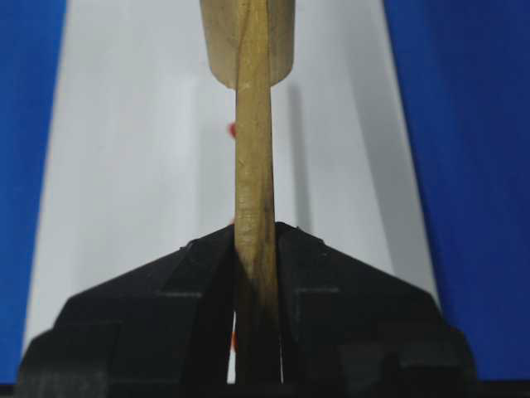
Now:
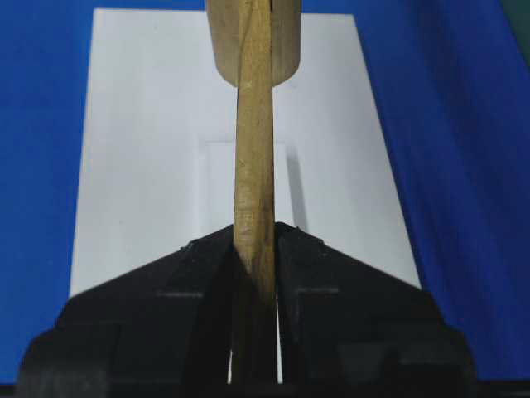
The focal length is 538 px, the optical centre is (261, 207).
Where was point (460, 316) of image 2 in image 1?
[464, 265]
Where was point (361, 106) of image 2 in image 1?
[368, 36]
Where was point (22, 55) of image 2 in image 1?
out of view
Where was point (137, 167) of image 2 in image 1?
[119, 91]
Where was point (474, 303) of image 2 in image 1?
[480, 252]
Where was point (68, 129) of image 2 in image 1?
[42, 45]
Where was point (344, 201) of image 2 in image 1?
[346, 137]
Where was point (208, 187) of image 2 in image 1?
[197, 116]
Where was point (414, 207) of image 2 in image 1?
[421, 148]
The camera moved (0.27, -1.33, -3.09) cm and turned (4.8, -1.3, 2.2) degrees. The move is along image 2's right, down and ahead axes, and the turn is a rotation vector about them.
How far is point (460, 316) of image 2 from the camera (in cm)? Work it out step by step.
Same point in image 1: (464, 265)
Lens distortion: small
Corrected for the turn = (464, 265) rotated by (-4.8, 1.3, -2.2) degrees = (484, 304)
Shift in x = 484 - 460 = 24 px
Pixels from centre = 484 - 261 = 223 px
Depth = (focal length × move right - pixels from centre × move ahead) / shift = (538 × 0.27 - 223 × (-3.09)) / 24 = (145.26 - (-689.07)) / 24 = 834.33 / 24 = 34.8 cm
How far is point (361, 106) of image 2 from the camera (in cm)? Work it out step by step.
Same point in image 1: (368, 36)
Lens distortion: small
Corrected for the turn = (368, 36) rotated by (-4.8, 1.3, -2.2) degrees = (372, 80)
Shift in y = 80 - 106 = -26 px
Pixels from centre = 80 - 207 = -127 px
Depth = (focal length × move down - pixels from centre × move ahead) / shift = (538 × (-1.33) - (-127) × (-3.09)) / (-26) = (-715.54 - 392.43) / (-26) = -1107.97 / (-26) = 42.6 cm
